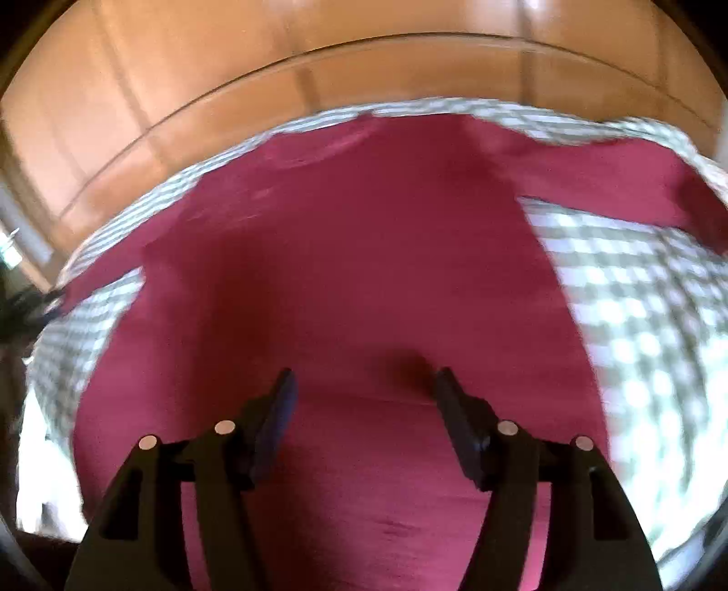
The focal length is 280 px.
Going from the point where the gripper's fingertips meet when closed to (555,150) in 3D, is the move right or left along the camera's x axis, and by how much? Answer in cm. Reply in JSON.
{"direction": "right", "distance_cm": 18.2}

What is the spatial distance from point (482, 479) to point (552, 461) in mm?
24

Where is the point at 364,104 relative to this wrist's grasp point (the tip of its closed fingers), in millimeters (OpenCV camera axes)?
(3, -369, 253)

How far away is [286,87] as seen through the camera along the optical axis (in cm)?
36.6

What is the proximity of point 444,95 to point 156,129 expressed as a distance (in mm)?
587

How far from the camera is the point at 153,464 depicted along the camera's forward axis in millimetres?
53

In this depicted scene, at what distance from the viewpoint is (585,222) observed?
168 mm

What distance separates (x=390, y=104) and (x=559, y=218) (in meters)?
0.324

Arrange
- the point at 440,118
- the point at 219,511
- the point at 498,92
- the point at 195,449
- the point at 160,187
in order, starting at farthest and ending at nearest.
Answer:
the point at 160,187 → the point at 498,92 → the point at 440,118 → the point at 195,449 → the point at 219,511

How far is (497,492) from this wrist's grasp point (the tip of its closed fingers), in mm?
87

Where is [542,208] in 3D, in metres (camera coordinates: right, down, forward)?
(0.150, -0.078, 0.185)

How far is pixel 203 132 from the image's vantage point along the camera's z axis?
16.61 inches

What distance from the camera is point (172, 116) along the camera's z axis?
37.4cm

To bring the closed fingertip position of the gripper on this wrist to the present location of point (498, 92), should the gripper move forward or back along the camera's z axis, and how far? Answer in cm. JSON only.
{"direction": "forward", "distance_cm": 21.1}

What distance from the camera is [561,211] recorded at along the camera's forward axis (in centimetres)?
17.9

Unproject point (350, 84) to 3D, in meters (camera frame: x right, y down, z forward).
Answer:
(-0.020, -0.369, 0.365)

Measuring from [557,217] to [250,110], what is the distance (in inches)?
20.34

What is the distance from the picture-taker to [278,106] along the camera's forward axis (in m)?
0.397

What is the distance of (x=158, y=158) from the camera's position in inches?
17.73

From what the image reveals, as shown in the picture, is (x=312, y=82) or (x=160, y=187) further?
(x=160, y=187)

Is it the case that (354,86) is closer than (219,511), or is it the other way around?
(219,511)

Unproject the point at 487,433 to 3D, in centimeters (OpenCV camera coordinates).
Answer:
(3.8, 4.0, 7.2)

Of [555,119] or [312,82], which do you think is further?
[312,82]

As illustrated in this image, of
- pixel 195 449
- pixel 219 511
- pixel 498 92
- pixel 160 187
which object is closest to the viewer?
pixel 219 511

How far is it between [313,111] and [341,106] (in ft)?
0.171

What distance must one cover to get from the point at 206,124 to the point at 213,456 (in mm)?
593

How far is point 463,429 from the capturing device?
0.264 feet
